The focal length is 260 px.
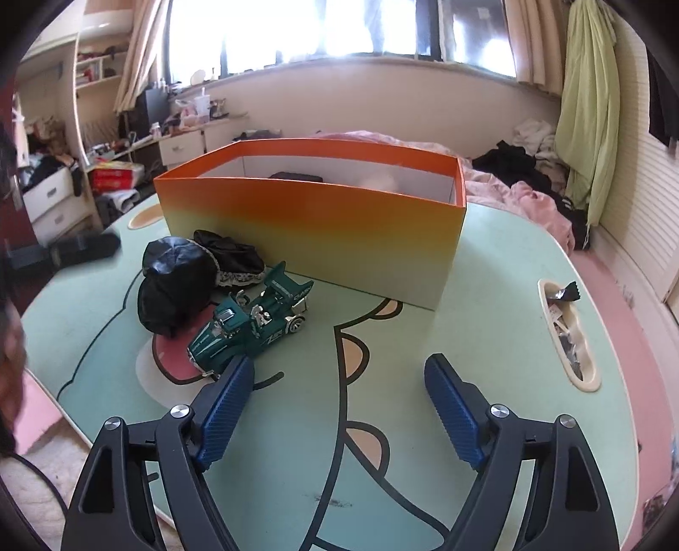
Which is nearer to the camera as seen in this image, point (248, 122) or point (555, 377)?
point (555, 377)

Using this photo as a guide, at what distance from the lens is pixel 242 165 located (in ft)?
0.90

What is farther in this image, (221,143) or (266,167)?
(221,143)

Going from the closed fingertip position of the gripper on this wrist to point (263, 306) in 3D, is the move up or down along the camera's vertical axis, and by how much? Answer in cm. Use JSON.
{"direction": "up", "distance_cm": 2.7}

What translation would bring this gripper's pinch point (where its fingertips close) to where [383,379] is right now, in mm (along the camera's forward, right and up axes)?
(-9, 21, -8)

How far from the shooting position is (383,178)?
9.29 inches

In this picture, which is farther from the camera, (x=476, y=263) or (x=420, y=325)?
(x=476, y=263)

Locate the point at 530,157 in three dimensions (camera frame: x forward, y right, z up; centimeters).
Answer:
(84.3, 87.3, 59.6)

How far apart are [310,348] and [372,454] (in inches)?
2.49

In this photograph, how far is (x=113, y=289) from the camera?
0.17m

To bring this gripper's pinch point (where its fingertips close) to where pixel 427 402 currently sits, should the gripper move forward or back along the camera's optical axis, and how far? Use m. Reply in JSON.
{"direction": "back", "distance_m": 0.020}

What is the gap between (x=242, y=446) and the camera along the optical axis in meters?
0.09

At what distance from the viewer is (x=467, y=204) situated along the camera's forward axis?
0.979 ft

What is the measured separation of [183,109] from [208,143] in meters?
0.59

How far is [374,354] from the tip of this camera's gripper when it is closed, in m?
0.02

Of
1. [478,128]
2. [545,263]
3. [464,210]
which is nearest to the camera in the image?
[464,210]

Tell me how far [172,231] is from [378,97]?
1.36 metres

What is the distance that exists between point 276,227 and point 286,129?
1.51m

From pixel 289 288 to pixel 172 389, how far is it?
8.5cm

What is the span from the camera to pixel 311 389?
0.12 m

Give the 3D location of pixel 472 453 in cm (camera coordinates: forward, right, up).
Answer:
(6.1, 4.1, -5.1)

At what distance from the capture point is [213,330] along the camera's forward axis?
0.381 feet

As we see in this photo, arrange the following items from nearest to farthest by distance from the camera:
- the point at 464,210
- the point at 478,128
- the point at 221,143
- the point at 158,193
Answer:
the point at 464,210
the point at 158,193
the point at 478,128
the point at 221,143

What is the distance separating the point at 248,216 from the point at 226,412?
120 mm

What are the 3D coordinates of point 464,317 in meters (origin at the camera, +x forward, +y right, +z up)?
(0.151, 0.080, -0.019)

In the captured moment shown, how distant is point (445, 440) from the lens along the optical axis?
94 millimetres

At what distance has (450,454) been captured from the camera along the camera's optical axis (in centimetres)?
8.8
